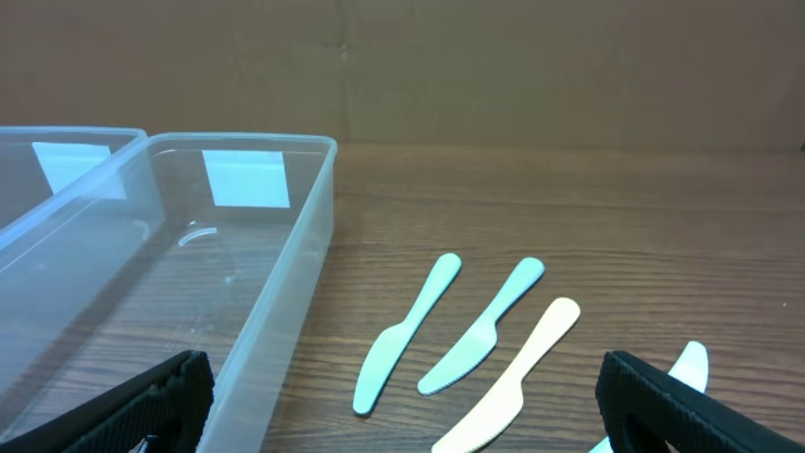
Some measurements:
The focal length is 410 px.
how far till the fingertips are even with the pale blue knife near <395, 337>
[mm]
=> 176 mm
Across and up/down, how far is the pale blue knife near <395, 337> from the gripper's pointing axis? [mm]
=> left 4 mm / down 136 mm
